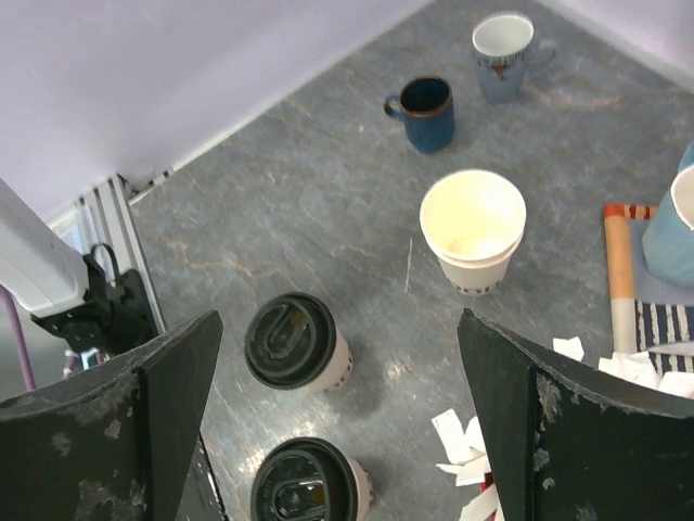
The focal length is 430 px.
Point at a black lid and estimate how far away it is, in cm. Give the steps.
Location: (290, 335)
Opposite edges: (268, 384), (312, 296)
Size in pixels = √((312 - 268)² + (384 - 296)²) = 98 px
True size ≈ 8.7 cm
Depth = focal length × true size / size in pixels = 430 × 8.7 / 98 = 38.2 cm
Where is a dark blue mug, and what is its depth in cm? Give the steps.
Location: (423, 105)
Opposite edges: (408, 83), (447, 145)
Size in pixels = √((447 - 408)² + (145 - 83)²) = 73 px
True size ≈ 9.1 cm
Depth = focal length × true size / size in pixels = 430 × 9.1 / 73 = 53.6 cm
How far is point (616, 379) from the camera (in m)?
0.088
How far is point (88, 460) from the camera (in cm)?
7.4
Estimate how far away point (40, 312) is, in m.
0.429
